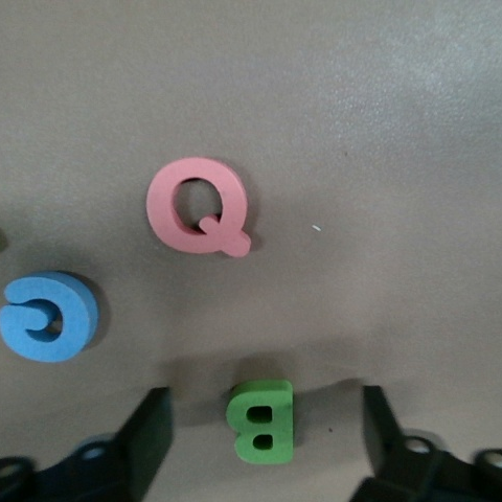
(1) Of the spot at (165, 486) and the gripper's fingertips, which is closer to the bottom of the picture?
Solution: The spot at (165, 486).
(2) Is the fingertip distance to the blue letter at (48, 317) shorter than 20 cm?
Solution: Yes.
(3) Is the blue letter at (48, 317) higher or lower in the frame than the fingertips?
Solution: Higher.
